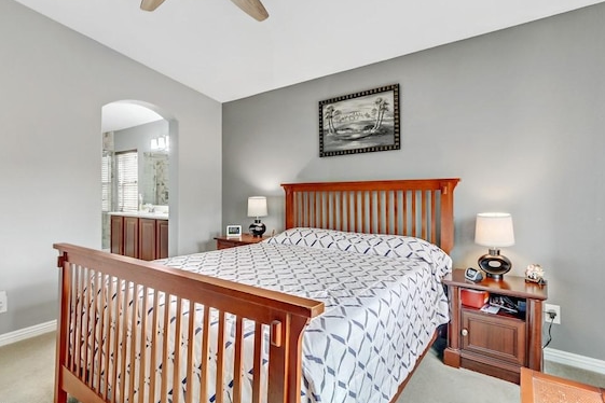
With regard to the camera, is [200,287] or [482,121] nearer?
[200,287]

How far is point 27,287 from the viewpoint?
2.65m

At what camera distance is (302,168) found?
3597mm

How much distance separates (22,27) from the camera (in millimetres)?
2545

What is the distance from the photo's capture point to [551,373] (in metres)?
2.21

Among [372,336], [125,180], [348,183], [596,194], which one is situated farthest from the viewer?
[125,180]

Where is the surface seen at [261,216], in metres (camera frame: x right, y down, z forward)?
(-0.49, 0.17, 3.67)

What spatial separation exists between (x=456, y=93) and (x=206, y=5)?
2203mm

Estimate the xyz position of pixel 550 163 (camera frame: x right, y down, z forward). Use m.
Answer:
(1.79, -0.28, 2.31)

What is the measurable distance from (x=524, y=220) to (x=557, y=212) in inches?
7.7

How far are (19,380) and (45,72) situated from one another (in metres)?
2.48

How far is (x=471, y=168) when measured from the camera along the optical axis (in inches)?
103

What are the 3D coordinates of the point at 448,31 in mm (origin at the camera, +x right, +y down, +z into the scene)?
(1165, -1367, 2491)

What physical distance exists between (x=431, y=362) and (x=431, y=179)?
1.43 meters

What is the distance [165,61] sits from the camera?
3.30 m

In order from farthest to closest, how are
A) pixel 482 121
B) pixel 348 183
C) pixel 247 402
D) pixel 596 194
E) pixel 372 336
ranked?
1. pixel 348 183
2. pixel 482 121
3. pixel 596 194
4. pixel 372 336
5. pixel 247 402

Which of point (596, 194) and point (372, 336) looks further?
point (596, 194)

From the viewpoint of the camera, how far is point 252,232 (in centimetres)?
372

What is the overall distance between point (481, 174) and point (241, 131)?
286 cm

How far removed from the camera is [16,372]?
2097mm

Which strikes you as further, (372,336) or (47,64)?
(47,64)

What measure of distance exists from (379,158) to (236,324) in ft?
8.01

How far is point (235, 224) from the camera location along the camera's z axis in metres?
4.23
